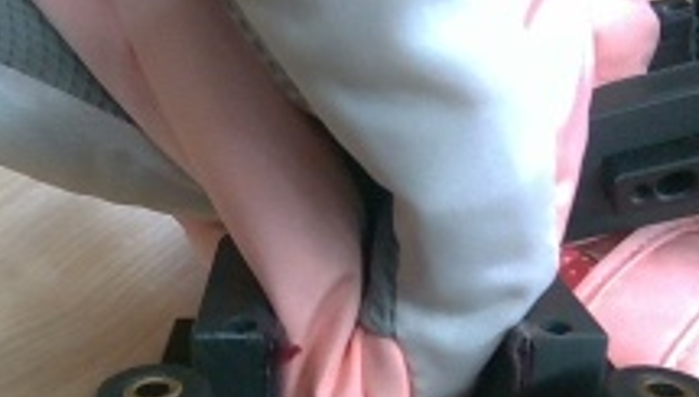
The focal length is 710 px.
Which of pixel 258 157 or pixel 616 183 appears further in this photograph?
pixel 616 183

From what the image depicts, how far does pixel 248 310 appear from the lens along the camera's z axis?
0.081 m

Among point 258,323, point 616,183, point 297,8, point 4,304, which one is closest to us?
point 297,8

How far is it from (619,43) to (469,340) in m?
0.061

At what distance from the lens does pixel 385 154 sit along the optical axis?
0.217 feet

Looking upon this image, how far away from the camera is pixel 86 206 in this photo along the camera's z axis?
0.625 ft

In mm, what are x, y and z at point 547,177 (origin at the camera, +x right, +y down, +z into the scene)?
(20, -2, 73)

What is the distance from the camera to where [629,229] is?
0.316ft

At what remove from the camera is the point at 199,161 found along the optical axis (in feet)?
0.254

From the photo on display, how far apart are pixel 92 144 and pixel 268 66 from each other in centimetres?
2.6

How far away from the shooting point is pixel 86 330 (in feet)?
0.569

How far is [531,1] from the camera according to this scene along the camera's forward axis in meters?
0.072

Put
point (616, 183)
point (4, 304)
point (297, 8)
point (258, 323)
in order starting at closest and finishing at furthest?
1. point (297, 8)
2. point (258, 323)
3. point (616, 183)
4. point (4, 304)

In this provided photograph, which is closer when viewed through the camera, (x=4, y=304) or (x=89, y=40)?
(x=89, y=40)

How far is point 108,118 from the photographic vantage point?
0.269ft

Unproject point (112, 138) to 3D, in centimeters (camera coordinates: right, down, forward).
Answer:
(-2.8, -0.7, 8.4)

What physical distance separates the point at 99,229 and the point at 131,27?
12.7 centimetres

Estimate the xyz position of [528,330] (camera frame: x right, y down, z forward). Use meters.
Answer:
(0.019, 0.014, 0.077)

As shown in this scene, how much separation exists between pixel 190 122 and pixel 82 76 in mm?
16

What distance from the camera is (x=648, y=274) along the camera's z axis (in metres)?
0.096

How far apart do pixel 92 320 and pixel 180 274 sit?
0.089 ft

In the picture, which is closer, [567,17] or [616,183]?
[567,17]
